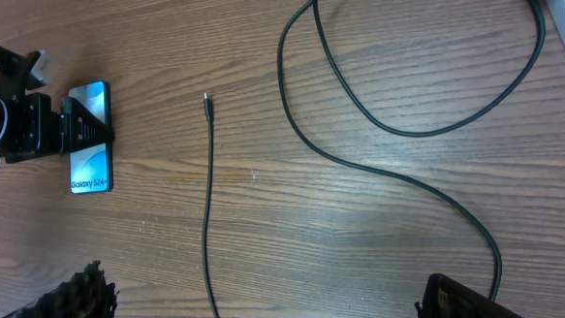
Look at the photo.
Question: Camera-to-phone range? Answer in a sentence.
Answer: Its depth is about 0.439 m.

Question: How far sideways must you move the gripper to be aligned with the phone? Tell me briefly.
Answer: Looks like 0.256 m to the left.

